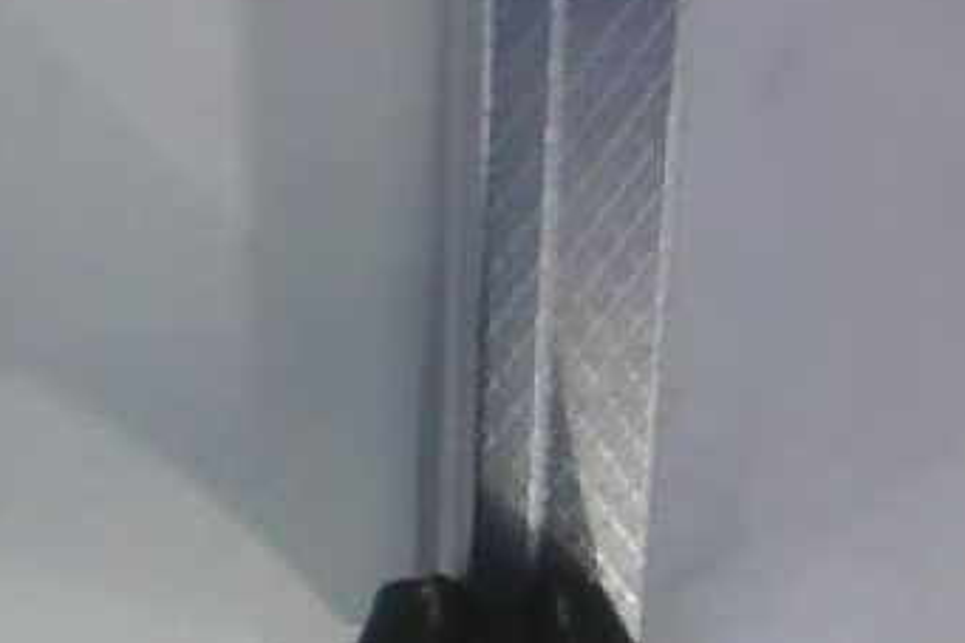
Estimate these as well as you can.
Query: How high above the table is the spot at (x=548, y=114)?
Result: 0.000 m
